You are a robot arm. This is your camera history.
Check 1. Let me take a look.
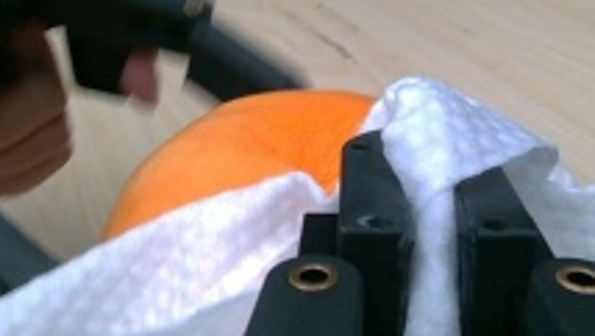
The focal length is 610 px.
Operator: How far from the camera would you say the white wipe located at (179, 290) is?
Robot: That's 9.7cm.
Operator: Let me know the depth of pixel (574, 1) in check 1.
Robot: Close to 40.9cm.
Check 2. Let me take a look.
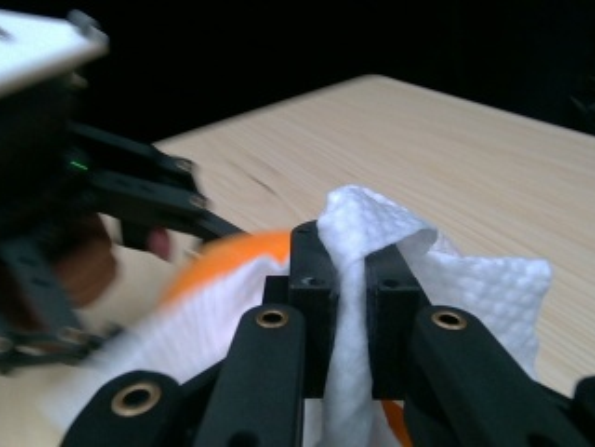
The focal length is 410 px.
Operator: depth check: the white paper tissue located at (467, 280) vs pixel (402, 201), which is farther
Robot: pixel (402, 201)
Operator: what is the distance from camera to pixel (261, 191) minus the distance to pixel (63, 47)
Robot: Depth difference is 26.6cm.
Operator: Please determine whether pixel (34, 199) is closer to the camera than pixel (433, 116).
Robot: yep
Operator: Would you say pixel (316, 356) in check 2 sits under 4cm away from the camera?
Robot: nope
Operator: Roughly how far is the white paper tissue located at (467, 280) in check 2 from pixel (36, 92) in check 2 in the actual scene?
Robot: About 15.6cm apart.
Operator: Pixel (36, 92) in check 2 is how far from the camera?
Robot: Somewhere near 14.4cm.
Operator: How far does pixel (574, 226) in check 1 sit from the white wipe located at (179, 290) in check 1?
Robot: Around 6.4cm.
